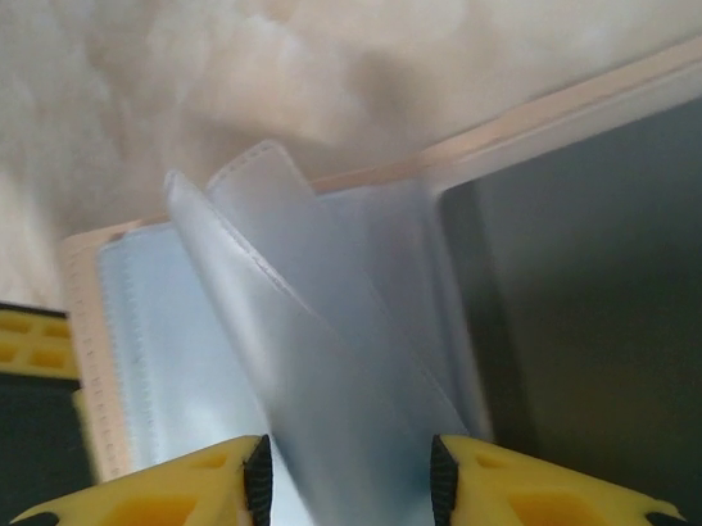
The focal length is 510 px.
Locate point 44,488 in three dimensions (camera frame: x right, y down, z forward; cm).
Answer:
(-7.1, 5.2, 11.4)

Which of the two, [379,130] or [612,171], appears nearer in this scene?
[612,171]

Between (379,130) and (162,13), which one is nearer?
(379,130)

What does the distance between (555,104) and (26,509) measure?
139mm

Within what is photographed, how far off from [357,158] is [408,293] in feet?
0.112

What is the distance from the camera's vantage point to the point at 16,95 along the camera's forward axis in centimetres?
22.9

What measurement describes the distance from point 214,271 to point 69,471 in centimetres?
6.2

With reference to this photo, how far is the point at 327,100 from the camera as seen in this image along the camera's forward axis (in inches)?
4.57

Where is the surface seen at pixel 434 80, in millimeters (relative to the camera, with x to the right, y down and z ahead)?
(16, -36, 99)

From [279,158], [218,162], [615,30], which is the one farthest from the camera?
[218,162]

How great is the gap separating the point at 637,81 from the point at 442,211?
38mm

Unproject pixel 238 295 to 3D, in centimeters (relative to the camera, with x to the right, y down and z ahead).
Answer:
(-2.3, 0.7, 10.1)

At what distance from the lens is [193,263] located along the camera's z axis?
0.108m

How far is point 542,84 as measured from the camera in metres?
0.087

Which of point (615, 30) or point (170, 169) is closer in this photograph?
point (615, 30)

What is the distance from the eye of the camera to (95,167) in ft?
0.611

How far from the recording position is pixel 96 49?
7.10 inches

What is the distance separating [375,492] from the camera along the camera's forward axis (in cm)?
9.5

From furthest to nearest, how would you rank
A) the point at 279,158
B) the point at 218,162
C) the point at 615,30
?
the point at 218,162 > the point at 279,158 > the point at 615,30

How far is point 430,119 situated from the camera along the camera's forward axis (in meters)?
0.100

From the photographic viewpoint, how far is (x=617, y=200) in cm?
8.0

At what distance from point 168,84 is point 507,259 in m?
0.118

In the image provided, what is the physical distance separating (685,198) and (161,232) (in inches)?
3.97
